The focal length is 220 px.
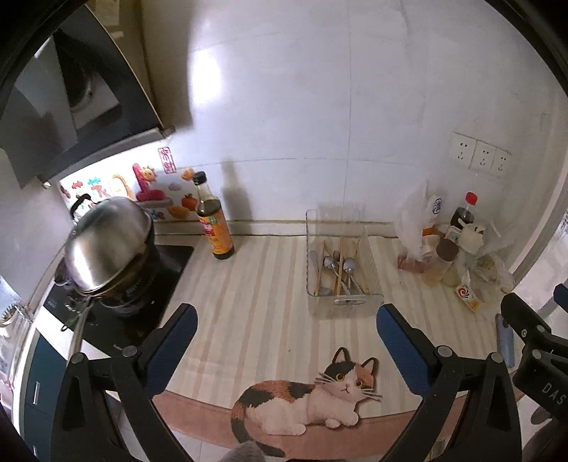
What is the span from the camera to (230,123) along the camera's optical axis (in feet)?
1.283

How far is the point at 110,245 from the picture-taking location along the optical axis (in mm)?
332

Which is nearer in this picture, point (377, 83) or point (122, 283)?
point (377, 83)

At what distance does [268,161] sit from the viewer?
44.8cm

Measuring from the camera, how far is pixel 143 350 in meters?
0.066

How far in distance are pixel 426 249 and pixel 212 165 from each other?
1.741 feet

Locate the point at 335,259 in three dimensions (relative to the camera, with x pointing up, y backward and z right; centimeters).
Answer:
(-4.2, -50.3, 11.9)

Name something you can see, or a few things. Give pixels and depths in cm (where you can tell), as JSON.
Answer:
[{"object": "steel wok lid", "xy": [106, 245], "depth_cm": 32.6}, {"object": "soy sauce bottle", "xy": [213, 224], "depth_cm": 45.7}, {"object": "clear plastic tray", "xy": [345, 303]}]

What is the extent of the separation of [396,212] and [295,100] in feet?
1.182

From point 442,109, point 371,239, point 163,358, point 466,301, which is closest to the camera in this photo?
point 163,358

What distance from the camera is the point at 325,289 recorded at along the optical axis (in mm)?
452

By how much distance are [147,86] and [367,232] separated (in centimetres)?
64.1

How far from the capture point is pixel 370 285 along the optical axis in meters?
0.446

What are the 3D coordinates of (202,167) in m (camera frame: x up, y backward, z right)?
(0.178, -0.470, -0.198)

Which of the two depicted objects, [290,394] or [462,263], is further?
[462,263]

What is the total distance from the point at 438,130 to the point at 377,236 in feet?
1.068

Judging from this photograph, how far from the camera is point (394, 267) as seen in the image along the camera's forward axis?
0.477m

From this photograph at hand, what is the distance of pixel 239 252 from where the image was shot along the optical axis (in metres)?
0.551
